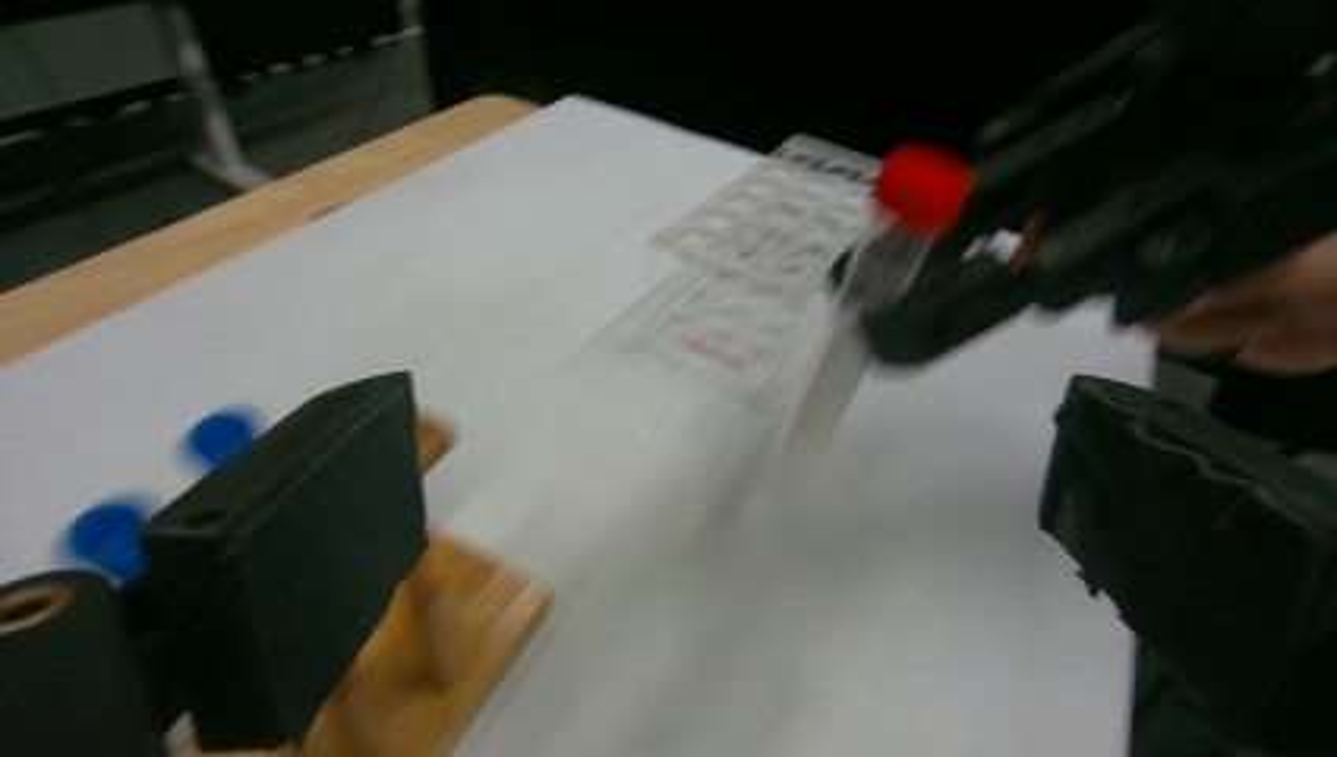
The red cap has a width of 2.1cm.
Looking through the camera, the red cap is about 15.8cm away.
